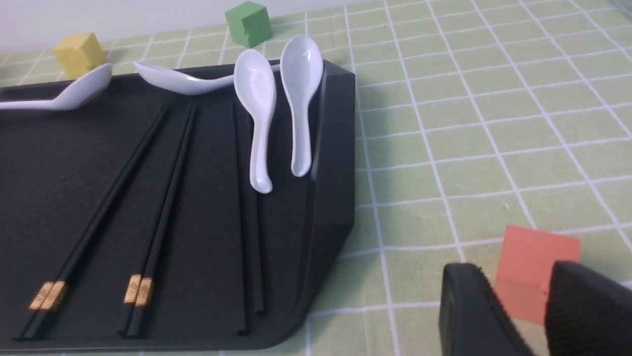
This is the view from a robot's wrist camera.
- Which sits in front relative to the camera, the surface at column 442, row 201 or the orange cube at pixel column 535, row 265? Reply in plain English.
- The orange cube at pixel column 535, row 265, by the look of it.
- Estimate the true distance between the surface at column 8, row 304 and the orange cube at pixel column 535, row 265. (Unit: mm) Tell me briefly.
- Best guess: 346 millimetres.
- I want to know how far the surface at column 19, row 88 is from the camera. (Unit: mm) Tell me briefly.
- Approximately 569 millimetres.
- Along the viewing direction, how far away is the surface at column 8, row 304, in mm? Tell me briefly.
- Maybe 328 millimetres.
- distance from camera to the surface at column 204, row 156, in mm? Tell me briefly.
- About 410 millimetres from the camera.
